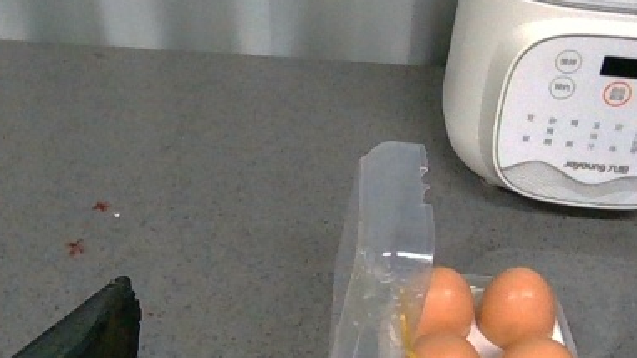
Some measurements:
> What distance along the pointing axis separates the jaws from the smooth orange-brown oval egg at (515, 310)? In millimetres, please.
187 mm
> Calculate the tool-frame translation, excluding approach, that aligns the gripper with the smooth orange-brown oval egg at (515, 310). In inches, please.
3.1 in to the right, 6.8 in down
